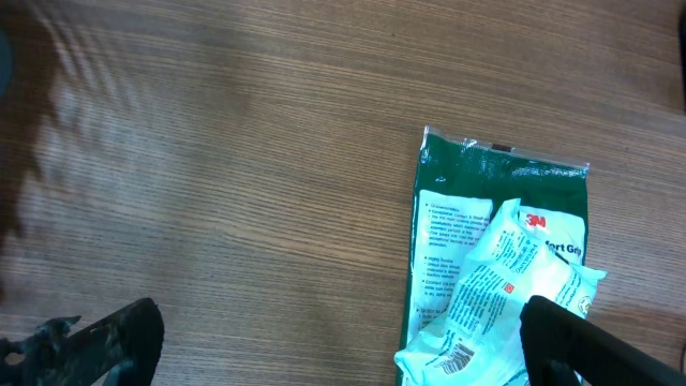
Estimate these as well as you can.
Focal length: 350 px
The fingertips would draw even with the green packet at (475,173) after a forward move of 0.160 meters.
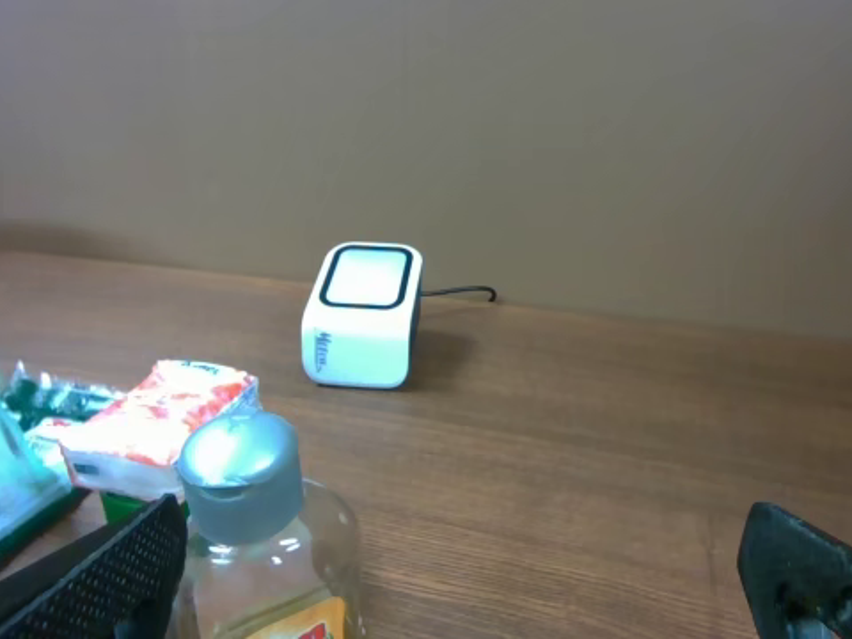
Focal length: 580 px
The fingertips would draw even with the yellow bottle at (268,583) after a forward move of 0.045 meters.
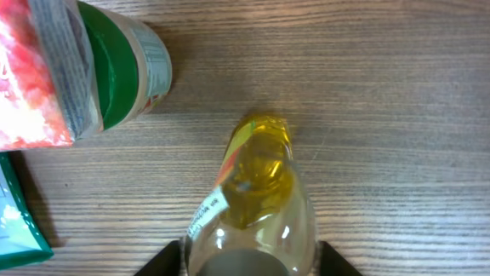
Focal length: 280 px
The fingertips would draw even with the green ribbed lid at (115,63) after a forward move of 0.055 meters.
